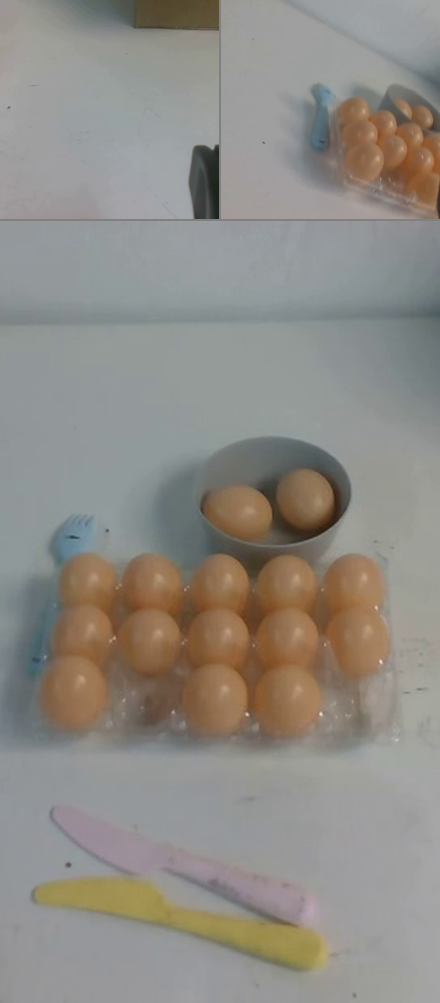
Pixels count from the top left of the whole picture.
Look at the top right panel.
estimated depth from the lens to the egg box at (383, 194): 41.9 cm
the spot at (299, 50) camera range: 62.8 cm
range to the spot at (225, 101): 41.8 cm
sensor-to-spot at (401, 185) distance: 43.3 cm
